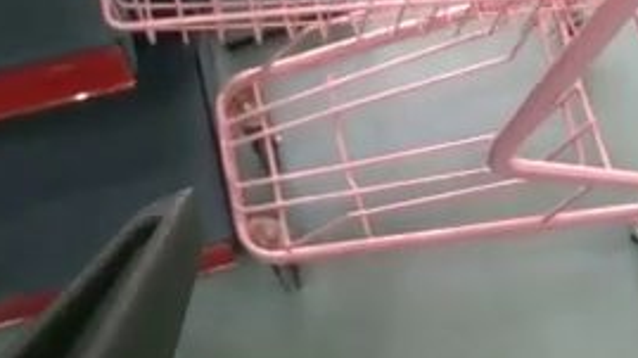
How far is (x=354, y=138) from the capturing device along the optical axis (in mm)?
1209

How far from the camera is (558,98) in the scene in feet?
2.173

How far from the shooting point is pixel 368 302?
1.134 m

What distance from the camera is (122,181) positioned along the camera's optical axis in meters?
1.138

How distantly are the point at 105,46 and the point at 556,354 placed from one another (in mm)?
729

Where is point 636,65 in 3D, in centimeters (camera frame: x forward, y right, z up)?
(123.1, 51.9, 18.7)

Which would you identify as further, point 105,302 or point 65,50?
point 65,50

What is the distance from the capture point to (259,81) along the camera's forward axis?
3.943 feet

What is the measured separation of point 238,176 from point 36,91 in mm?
423

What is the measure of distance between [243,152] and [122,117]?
6.80 inches

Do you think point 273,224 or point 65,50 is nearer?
point 65,50

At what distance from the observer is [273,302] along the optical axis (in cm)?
114.7

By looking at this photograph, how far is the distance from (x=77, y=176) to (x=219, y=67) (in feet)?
0.936

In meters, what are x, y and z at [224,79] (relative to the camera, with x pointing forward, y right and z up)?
(1.277, -0.142, 0.153)

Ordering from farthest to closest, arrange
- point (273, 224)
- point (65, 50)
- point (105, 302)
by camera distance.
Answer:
1. point (273, 224)
2. point (65, 50)
3. point (105, 302)

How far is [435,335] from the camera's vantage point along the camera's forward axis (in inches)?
43.61

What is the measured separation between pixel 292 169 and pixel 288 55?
21.6cm

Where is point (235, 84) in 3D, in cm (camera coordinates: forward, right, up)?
(117.3, -11.4, 13.4)

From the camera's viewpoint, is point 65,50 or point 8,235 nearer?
point 65,50

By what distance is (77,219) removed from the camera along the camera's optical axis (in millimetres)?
1127

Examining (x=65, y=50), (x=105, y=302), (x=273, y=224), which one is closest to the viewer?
(x=105, y=302)

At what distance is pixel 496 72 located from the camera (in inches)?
48.00

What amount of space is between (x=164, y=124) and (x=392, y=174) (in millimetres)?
333
